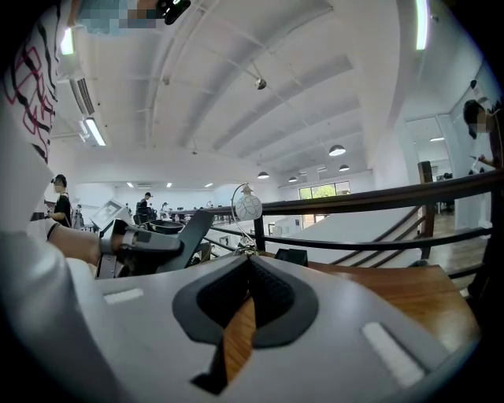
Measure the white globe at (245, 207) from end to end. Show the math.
Physical size ≈ 13.3 cm
Edges: (235, 207), (261, 207)
Size in the image = 261 − 235 = 26 px
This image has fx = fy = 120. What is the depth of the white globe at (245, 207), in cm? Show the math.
Depth = focal length × physical size ÷ size in the image = 120 × 13.3 ÷ 26 = 61.4 cm
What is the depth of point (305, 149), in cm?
535.7
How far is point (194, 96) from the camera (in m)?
2.442
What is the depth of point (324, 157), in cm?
595.1
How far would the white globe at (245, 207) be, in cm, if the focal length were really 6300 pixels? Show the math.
Depth = focal length × physical size ÷ size in the image = 6300 × 13.3 ÷ 26 = 3222.7 cm
